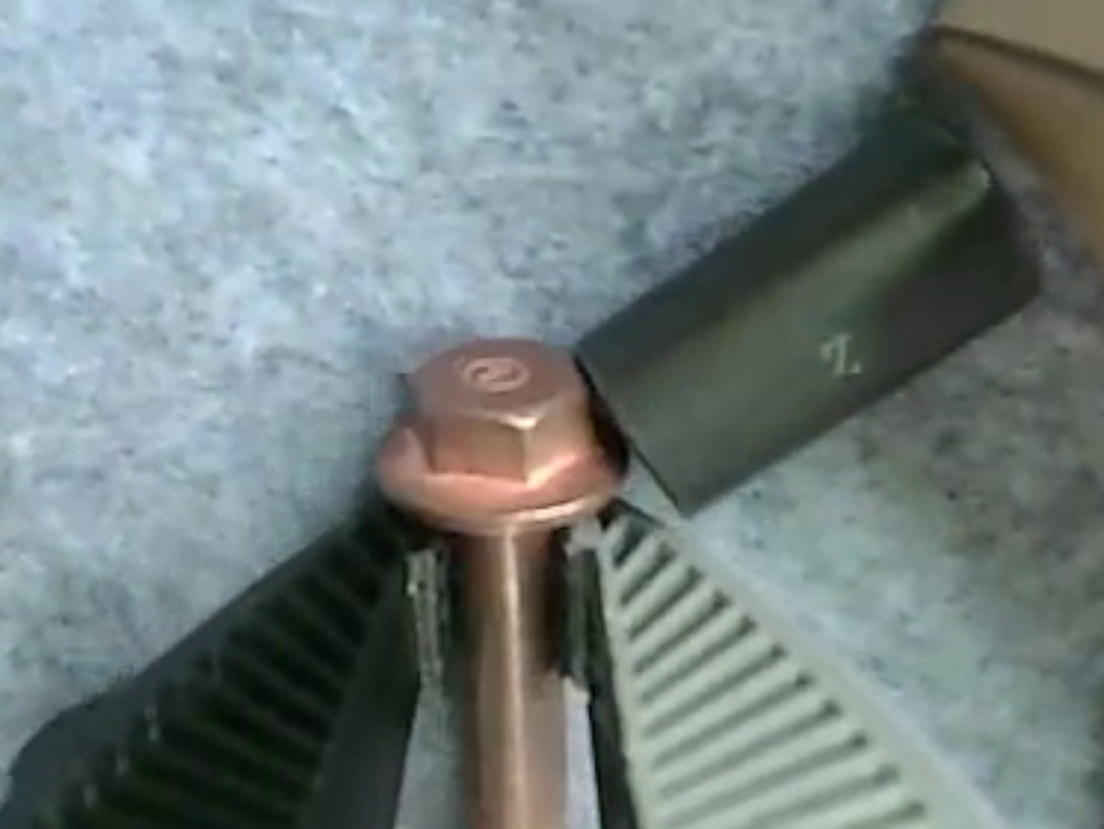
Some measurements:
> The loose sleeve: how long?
About 3.5 cm
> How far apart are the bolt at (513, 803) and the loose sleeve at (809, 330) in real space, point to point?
About 4.9 cm
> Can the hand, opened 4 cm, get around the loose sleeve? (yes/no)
Yes
